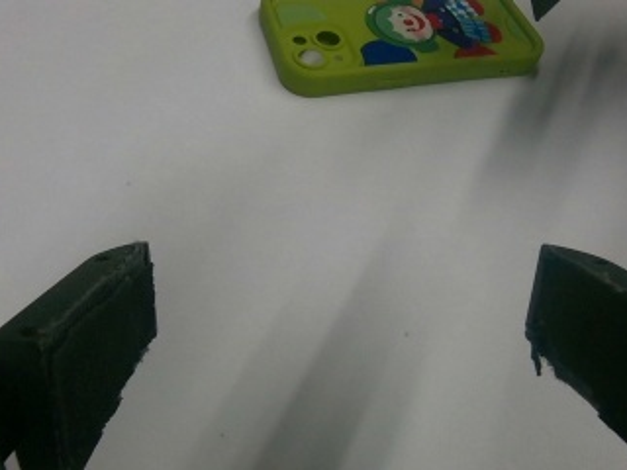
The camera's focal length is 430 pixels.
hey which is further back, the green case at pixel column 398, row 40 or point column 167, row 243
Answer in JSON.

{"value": "green case at pixel column 398, row 40"}

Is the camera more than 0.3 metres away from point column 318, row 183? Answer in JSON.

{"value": false}

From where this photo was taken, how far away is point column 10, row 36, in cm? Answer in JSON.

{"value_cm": 21}

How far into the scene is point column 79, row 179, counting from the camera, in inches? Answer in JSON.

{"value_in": 7}

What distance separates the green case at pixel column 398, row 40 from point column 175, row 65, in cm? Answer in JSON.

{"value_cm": 12}

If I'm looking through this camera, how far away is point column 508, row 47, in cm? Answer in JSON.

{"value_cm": 24}

